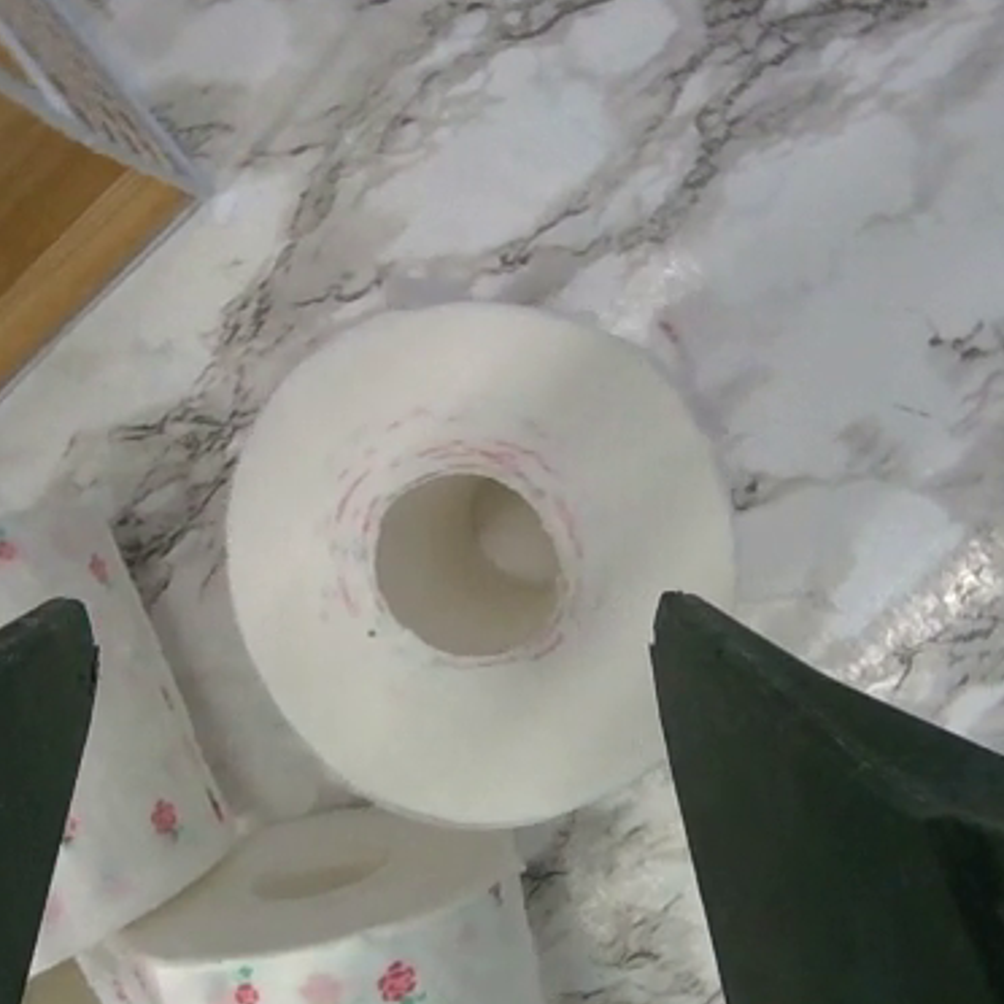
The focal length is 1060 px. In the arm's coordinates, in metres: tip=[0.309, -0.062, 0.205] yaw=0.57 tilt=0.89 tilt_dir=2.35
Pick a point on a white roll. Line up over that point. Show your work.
White roll: at (438, 416)
Going straight down, the gripper lands at: (519, 551)
Offset right in the image: about -0.006 m
Offset up in the image: about 0.033 m
Image right, in the arm's axes = (cos(yaw), sin(yaw)) = (cos(0.57), sin(0.57)) = (0.842, 0.540)
Image up, in the arm's axes = (-sin(yaw), cos(yaw)) = (-0.540, 0.842)
Move = offset right * image right + offset up * image up = -0.006 * (0.842, 0.540) + 0.033 * (-0.540, 0.842) = (-0.023, 0.025) m
Target = tip + move = (0.309, -0.062) + (-0.023, 0.025) = (0.286, -0.037) m
Length of the move = sqrt((-0.023)^2 + 0.025^2) = 0.034 m
Lined up before moving (within 0.02 m)? 0.034 >= 0.02, so no
